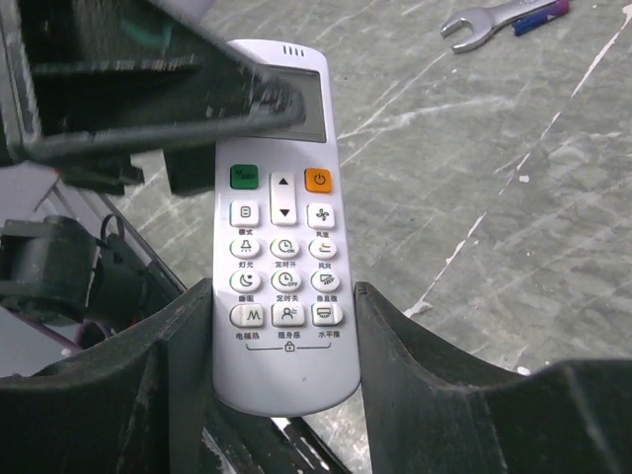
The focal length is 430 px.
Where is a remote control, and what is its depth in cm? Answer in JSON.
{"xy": [284, 318], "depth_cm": 13.0}
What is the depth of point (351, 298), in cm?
13.8
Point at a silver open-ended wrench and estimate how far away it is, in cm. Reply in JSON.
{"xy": [479, 20], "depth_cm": 39.0}
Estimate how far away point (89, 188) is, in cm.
17.6
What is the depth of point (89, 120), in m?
0.133
